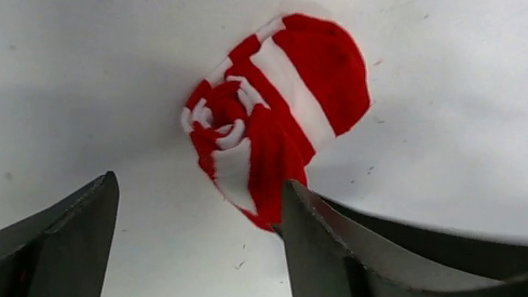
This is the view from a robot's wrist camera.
The remaining forward travel before the fingers are even with the red-and-white striped sock seen at column 287, row 91 is 59 millimetres.
The side-to-side move that centers the gripper on the red-and-white striped sock seen at column 287, row 91 is 38 millimetres right.
